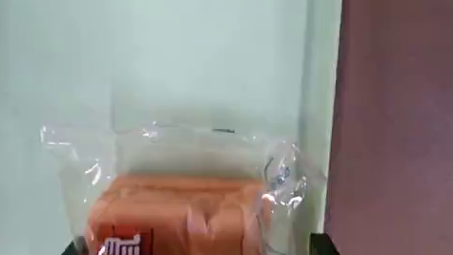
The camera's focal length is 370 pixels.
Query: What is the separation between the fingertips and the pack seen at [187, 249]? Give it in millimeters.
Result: About 25 millimeters straight-line.
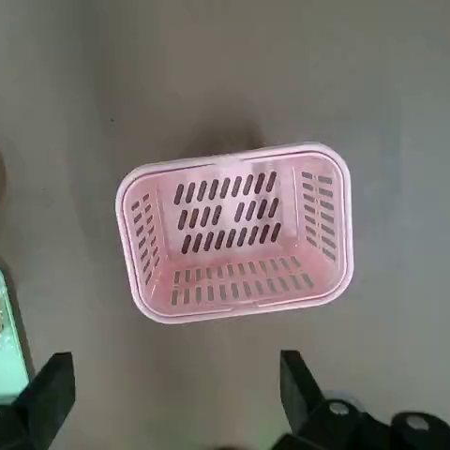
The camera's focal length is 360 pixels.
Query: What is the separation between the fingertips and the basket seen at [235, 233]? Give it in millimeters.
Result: About 439 millimeters straight-line.
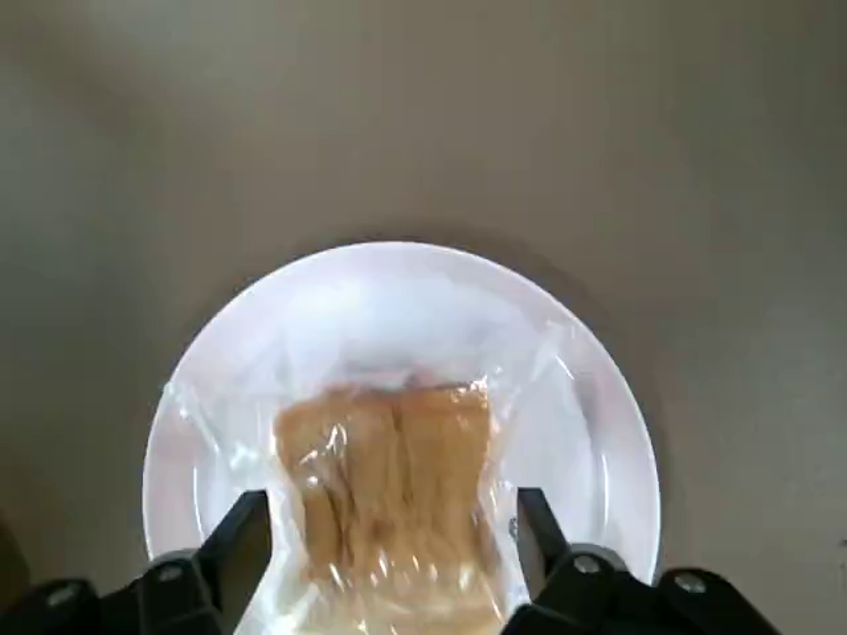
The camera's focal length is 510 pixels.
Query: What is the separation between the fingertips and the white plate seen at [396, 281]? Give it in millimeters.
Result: About 78 millimeters straight-line.
